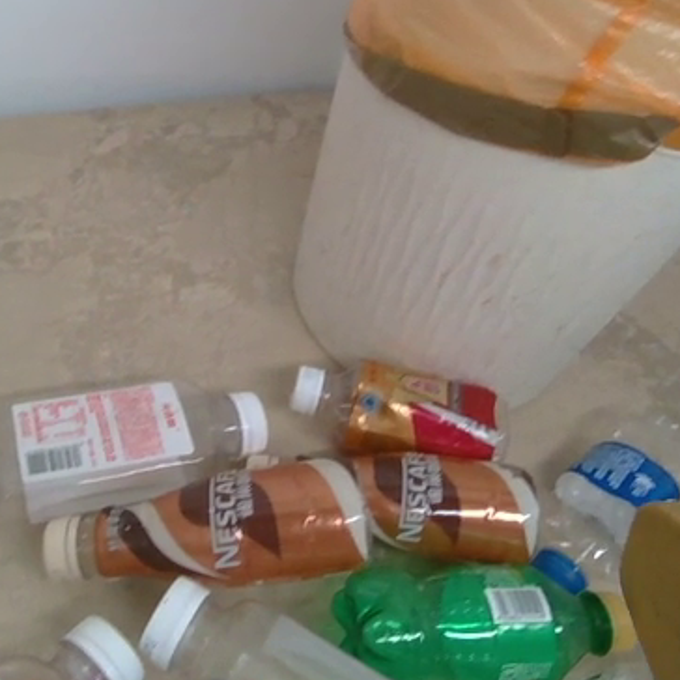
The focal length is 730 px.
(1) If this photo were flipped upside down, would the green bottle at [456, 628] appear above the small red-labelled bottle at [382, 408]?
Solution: Yes
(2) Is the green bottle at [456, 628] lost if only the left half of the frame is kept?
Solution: Yes
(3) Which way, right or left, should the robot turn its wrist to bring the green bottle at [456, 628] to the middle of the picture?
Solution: Right
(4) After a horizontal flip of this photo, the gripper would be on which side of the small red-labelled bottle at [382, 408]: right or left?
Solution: Right
